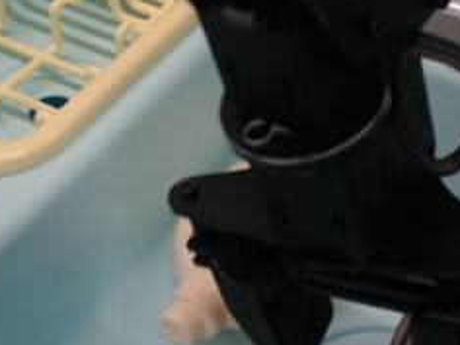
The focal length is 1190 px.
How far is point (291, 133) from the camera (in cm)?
26.5
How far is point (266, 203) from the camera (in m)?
0.292
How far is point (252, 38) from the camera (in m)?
0.248
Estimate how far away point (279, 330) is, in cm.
33.8
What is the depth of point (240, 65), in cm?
25.8
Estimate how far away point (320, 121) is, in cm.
25.8
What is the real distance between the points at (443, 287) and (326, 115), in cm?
6.4
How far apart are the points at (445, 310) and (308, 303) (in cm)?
6.5
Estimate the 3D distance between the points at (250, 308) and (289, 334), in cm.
2.0
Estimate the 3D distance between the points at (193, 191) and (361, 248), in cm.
5.8
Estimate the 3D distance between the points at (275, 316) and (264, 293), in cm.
1.2
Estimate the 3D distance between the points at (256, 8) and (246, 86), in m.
0.025
